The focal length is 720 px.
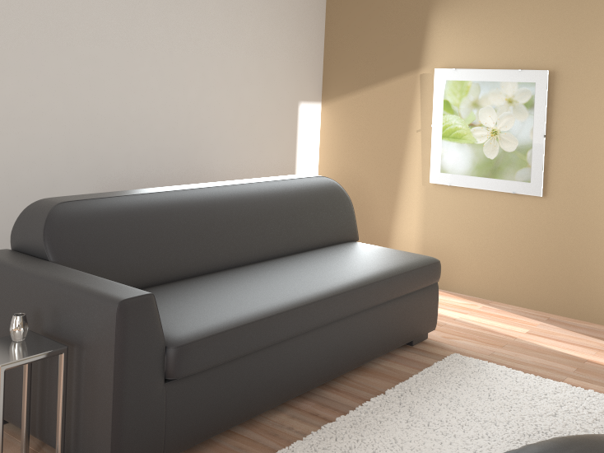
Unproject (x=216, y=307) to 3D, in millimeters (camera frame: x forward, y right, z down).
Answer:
(2937, -338, 314)

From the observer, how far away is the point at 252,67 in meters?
5.01

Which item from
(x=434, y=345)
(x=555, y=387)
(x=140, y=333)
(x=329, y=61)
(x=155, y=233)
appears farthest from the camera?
(x=329, y=61)

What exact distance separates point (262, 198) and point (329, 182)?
0.66 meters

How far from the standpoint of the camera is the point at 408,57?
517 centimetres

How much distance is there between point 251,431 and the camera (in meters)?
3.00

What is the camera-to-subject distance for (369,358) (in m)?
3.63

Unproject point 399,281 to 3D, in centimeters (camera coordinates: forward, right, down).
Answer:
(371, 49, 27)

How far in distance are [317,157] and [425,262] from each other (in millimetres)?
2026

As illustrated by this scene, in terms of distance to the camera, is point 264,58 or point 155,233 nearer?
point 155,233

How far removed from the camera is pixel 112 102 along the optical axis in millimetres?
4142

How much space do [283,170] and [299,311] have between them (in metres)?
2.50

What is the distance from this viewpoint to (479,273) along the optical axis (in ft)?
16.6

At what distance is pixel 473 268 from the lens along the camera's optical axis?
5.07 m

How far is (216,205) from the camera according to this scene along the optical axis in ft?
11.9

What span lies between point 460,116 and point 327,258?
1705 mm

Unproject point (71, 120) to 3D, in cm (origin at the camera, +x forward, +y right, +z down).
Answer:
(395, -127, -58)

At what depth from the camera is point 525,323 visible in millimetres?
4552

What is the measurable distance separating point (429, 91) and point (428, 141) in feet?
1.18

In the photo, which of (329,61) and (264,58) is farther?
(329,61)

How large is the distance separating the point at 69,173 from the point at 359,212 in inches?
92.7

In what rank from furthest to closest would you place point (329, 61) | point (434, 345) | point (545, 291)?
point (329, 61), point (545, 291), point (434, 345)

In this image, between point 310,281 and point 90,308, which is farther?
point 310,281
